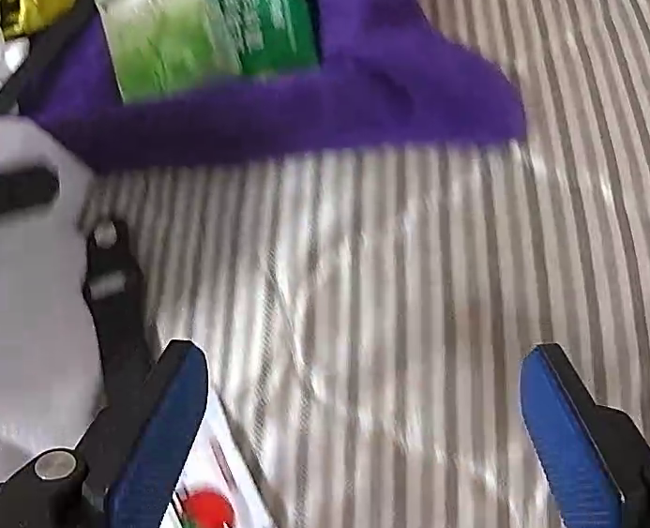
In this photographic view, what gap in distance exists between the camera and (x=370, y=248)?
7.99 inches

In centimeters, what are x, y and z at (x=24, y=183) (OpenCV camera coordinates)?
(-11.0, -2.7, 18.9)

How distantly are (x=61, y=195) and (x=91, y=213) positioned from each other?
0.80 inches

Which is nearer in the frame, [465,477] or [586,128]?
[465,477]

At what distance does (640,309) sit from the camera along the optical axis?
0.169 metres

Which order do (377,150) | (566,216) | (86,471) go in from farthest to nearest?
(377,150)
(566,216)
(86,471)

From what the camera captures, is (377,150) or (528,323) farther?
(377,150)

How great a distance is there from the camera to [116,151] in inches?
9.17

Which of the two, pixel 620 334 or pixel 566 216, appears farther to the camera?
pixel 566 216

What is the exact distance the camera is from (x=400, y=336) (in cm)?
18.9

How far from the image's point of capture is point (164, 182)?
9.45 inches

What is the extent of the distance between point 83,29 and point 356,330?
0.789 ft

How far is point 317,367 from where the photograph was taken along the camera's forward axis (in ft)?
0.631

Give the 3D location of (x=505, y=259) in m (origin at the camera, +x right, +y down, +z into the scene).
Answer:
(0.061, -0.001, 0.189)

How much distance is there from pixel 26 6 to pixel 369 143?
0.232 m

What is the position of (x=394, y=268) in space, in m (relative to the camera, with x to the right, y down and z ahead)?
(0.024, 0.002, 0.198)

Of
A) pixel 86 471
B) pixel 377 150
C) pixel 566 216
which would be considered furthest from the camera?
pixel 377 150

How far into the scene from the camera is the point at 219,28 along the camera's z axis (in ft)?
0.726

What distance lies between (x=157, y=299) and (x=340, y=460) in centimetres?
9.5

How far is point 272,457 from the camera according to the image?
0.184 m

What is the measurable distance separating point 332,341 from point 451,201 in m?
0.065

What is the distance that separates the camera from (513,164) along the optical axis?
201mm

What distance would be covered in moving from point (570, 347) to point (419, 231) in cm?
6.6
